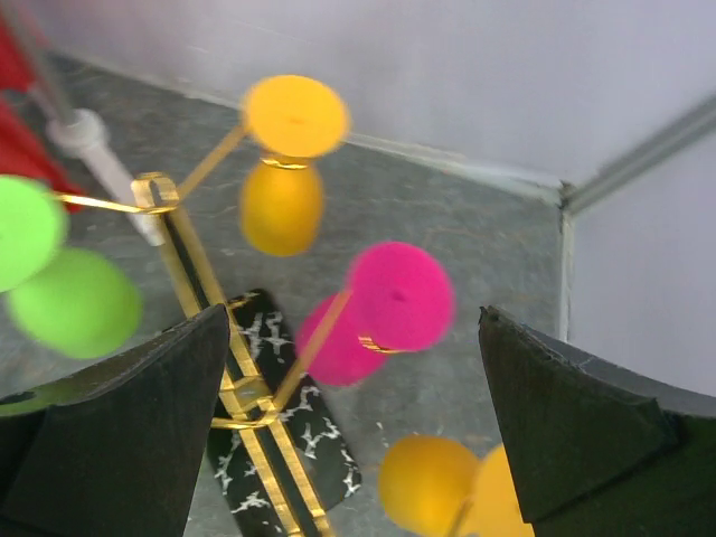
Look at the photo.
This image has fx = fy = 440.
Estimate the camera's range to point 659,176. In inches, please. about 22.1 inches
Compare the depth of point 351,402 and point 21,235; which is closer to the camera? point 21,235
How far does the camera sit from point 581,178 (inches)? about 26.7 inches
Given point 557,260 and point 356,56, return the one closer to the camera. point 356,56
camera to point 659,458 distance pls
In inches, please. about 2.4 inches
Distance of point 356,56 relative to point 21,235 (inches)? about 15.6 inches
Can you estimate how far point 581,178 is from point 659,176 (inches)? about 4.9 inches
